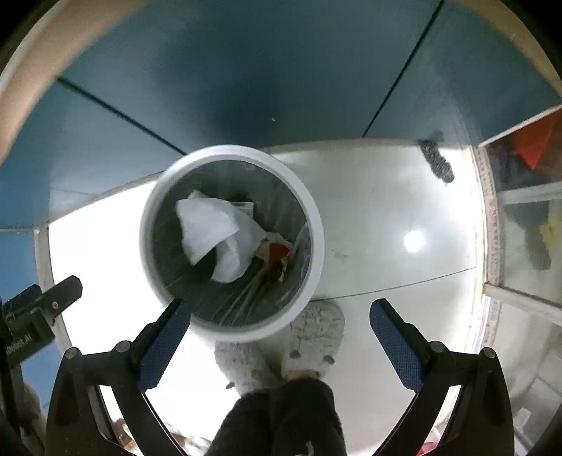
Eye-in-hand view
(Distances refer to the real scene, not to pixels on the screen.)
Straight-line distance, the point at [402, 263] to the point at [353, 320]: 16.3 centimetres.
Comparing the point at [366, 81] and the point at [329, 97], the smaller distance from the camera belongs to the point at [366, 81].
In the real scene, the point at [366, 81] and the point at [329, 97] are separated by 5.3 centimetres, point to point.
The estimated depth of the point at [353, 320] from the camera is 42.6 centimetres.
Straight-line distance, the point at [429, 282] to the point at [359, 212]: 23.8 centimetres.
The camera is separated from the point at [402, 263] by 41.1 centimetres.
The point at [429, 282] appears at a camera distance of 40.5 centimetres.
